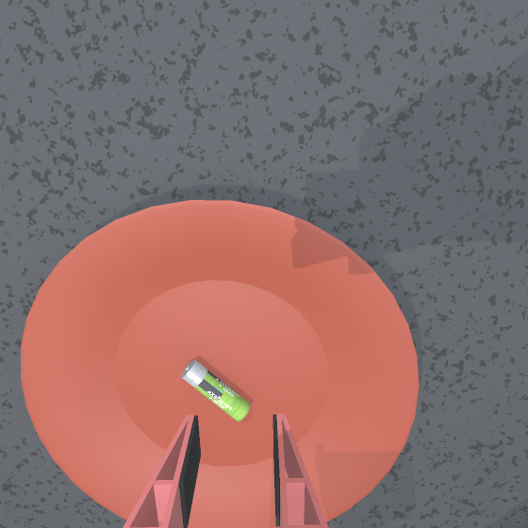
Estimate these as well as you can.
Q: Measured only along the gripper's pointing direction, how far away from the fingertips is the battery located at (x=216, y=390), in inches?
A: 4.9
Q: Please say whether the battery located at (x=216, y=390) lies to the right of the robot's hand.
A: no
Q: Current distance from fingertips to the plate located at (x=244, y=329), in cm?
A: 14.1
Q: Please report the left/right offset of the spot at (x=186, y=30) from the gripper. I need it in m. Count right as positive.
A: -0.033
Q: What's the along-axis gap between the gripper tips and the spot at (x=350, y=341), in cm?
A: 12.8
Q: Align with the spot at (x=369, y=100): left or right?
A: right
